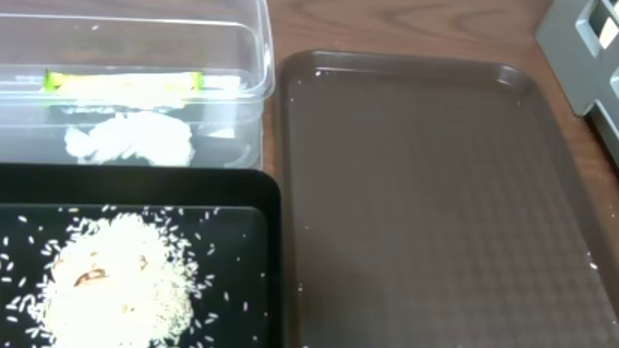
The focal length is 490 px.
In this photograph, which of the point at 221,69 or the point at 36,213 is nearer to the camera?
the point at 36,213

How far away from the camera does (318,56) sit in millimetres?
528

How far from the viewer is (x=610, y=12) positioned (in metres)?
0.49

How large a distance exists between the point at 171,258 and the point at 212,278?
0.04 metres

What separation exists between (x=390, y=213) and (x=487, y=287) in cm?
10.4

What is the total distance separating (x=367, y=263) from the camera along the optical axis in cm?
39.5

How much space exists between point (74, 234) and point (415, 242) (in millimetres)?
272

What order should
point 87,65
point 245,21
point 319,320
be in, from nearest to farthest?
point 319,320, point 245,21, point 87,65

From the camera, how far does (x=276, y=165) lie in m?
0.45

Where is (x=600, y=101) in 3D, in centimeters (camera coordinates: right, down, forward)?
(31.3, -7.9, 49.9)

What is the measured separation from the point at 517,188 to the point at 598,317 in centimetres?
13.9

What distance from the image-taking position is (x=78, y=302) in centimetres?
35.2

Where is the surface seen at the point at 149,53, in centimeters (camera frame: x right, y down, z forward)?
(-14.4, -10.9, 47.0)

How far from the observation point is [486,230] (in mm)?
426

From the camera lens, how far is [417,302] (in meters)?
0.38

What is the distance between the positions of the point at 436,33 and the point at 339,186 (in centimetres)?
27.4

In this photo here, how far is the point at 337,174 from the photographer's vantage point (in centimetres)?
44.8

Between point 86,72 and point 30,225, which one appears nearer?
point 30,225

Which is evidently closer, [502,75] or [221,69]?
[221,69]

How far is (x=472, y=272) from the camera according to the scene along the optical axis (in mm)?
398

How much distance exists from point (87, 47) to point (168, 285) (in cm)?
23.6

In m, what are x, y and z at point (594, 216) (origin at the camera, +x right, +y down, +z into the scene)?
(0.274, 0.041, 0.440)

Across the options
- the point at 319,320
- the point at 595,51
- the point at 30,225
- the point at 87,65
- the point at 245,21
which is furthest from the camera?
the point at 595,51
